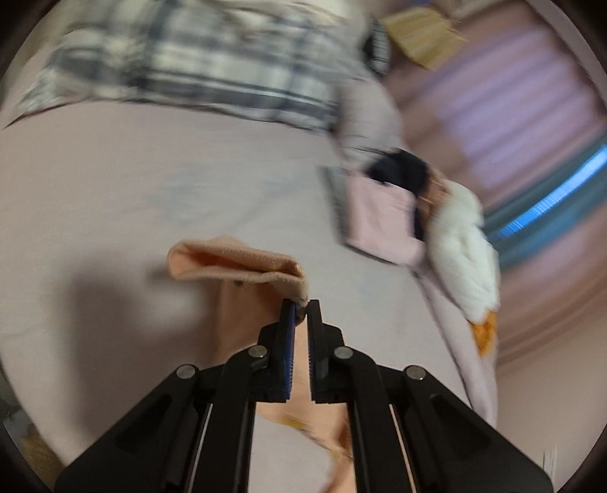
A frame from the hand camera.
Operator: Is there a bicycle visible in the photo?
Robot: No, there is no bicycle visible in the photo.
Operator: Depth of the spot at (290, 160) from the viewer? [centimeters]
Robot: ~43.6cm
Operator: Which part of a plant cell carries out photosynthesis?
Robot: The chloroplast
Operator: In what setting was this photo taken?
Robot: The photo shows a bed with a pale sheet, beside a curtain.
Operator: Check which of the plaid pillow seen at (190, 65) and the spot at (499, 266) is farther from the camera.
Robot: The spot at (499, 266)
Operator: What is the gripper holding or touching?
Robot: A peach-coloured piece of fabric
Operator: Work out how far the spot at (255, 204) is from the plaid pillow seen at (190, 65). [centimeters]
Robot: ~23.2cm
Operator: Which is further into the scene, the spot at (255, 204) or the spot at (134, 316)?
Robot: The spot at (255, 204)
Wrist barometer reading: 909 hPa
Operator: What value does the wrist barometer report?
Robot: The wrist barometer reports 909 hPa.
